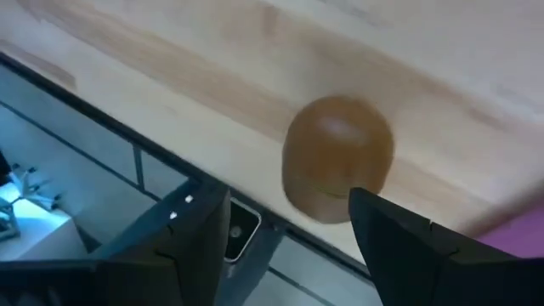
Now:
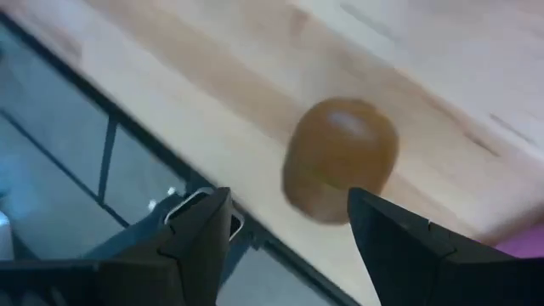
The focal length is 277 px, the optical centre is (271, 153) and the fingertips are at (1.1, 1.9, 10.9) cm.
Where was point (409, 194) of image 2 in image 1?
[416, 174]
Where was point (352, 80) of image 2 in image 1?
[339, 73]
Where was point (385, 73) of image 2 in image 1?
[372, 62]
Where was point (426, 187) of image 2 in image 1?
[432, 167]
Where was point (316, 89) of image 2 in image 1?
[306, 88]
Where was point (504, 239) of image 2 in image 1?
[519, 213]
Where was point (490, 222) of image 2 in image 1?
[504, 194]
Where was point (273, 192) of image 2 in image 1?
[277, 188]
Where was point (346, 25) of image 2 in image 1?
[321, 14]
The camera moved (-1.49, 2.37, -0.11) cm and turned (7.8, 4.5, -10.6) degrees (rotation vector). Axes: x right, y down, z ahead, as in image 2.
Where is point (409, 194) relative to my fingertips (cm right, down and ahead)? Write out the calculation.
Match in image 1: (416, 174)
Lens distortion: small
With the camera's turn undone = (416, 174) rotated by (-7.8, -4.5, 10.6) degrees = (383, 235)
Parallax in y = 235 - 194 = 41 px
Pixels from centre = 235 - 153 = 82 px
Depth = (focal length * move down - pixels from centre * move ahead) / parallax = (277 * 2.37 - 82 * (-0.11)) / 41 = (656.49 - (-9.02)) / 41 = 665.51 / 41 = 16.2 cm
Right of the camera = (x - centre x) * depth / focal length = (409 - 271) * 16.2 / 277 = 8.1 cm
Down from the camera = (y - centre y) * depth / focal length = (194 - 153) * 16.2 / 277 = 2.4 cm
From the fingertips = (right, down, depth) - fingertips = (8.1, 2.4, 16.2) - (1.1, 1.9, 10.9) = (7.0, 0.5, 5.3) cm
Between the fingers? no
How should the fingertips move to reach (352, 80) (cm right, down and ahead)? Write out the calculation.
Match in image 1: (339, 73)
Lens distortion: small
With the camera's turn undone = (339, 73) rotated by (-7.8, -4.5, 10.6) degrees = (324, 125)
Parallax in y = 125 - 80 = 45 px
Pixels from centre = 125 - 153 = -28 px
Depth = (focal length * move down - pixels from centre * move ahead) / parallax = (277 * 2.37 - (-28) * (-0.11)) / 45 = (656.49 - 3.08) / 45 = 653.41 / 45 = 14.5 cm
Right of the camera = (x - centre x) * depth / focal length = (352 - 271) * 14.5 / 277 = 4.2 cm
Down from the camera = (y - centre y) * depth / focal length = (80 - 153) * 14.5 / 277 = -3.8 cm
From the fingertips = (right, down, depth) - fingertips = (4.2, -3.8, 14.5) - (1.1, 1.9, 10.9) = (3.1, -5.7, 3.6) cm
Between the fingers? no
